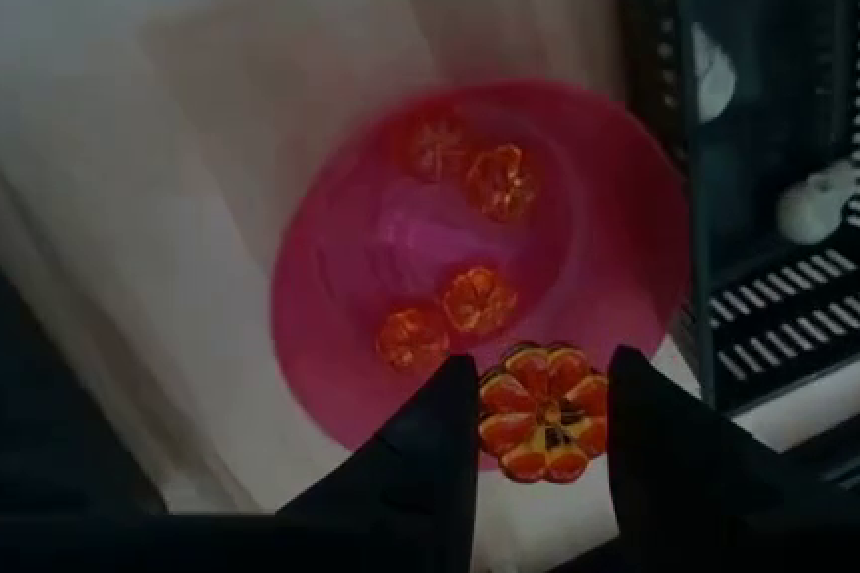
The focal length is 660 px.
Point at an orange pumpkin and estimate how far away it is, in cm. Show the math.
Location: (544, 406)
Opposite edges: (542, 347), (542, 480)
Apparent span = 480 - 347 = 133 px
Physical span ~ 2.1 cm
Distance = focal length * physical span / apparent span = 660 * 2.1 / 133 = 10.4 cm
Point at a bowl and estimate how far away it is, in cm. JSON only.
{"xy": [351, 251], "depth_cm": 20.0}
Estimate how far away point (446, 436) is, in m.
0.08
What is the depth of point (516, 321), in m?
0.23
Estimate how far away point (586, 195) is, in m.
0.21
